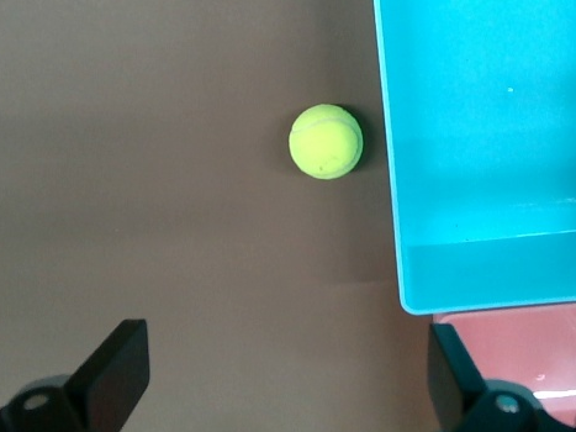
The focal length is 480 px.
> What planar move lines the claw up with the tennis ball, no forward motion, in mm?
right: 14; up: 47
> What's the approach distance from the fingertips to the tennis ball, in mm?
261
